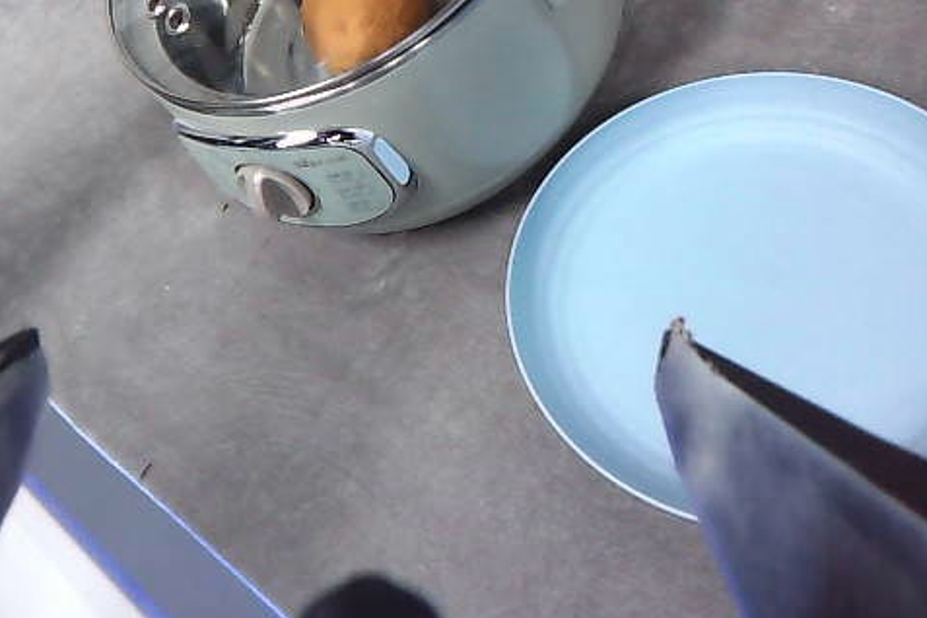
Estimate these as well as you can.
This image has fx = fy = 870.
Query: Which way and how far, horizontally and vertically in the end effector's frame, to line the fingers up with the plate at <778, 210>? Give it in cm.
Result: 19 cm right and 8 cm down.
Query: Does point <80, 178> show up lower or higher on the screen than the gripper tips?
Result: Higher.
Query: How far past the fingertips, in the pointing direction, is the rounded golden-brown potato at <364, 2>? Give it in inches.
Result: Around 13 in.
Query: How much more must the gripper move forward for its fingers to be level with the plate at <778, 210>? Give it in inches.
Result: Around 9 in.
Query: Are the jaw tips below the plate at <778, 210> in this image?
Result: Yes.
